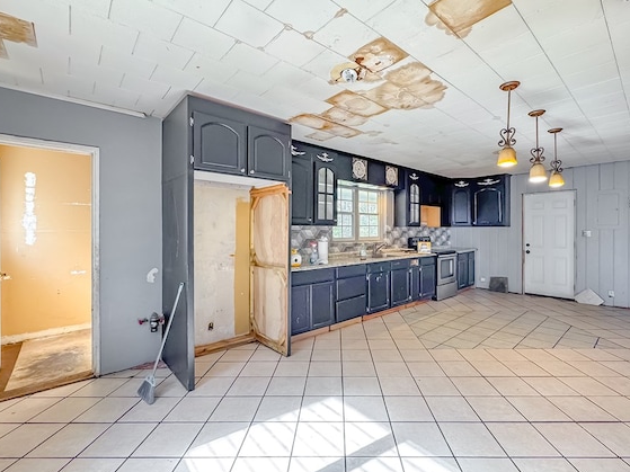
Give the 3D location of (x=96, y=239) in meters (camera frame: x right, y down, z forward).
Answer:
(-2.01, 0.03, 2.95)

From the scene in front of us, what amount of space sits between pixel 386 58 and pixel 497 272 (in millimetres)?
6086

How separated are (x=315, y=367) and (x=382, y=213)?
3.41 m

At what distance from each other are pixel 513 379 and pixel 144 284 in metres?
3.64

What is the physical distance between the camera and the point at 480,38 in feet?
6.03

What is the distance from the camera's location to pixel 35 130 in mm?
2670

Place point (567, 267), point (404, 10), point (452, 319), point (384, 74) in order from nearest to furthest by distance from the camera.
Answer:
point (404, 10), point (384, 74), point (452, 319), point (567, 267)

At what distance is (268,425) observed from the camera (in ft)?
7.27

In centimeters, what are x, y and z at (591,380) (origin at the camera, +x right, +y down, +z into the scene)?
(251, 131, 272)

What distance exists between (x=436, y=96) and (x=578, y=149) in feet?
10.6

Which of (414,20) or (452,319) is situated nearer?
(414,20)

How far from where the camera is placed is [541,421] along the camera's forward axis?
2154 millimetres

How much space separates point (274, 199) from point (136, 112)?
61.9 inches

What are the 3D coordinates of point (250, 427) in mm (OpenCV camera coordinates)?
(-439, 1327, 2195)

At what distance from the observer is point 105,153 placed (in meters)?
2.96

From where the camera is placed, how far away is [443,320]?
4610 mm

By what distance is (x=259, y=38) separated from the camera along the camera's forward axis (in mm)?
1887

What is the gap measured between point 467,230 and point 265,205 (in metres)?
5.43

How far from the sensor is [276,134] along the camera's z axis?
3202 mm

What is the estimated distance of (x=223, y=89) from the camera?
2.57m

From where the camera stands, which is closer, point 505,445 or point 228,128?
point 505,445

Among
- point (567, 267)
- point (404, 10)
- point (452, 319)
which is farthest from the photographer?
point (567, 267)

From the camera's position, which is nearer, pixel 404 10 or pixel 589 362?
pixel 404 10
